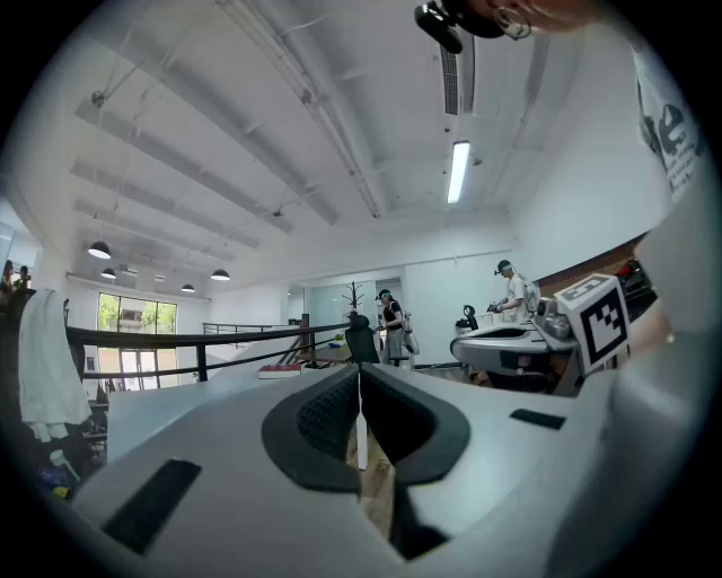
The z-distance from the camera to the red book seen at (281, 370) is 99 centimeters.
The segment joining the surface at (213, 217) and the red book seen at (281, 370) has a length of 459 centimeters.
Judging by eye, the surface at (388, 136) is 202 centimeters from the camera.
Weighing the surface at (332, 160) against the surface at (425, 332) for camera distance, the nearer is the surface at (332, 160).
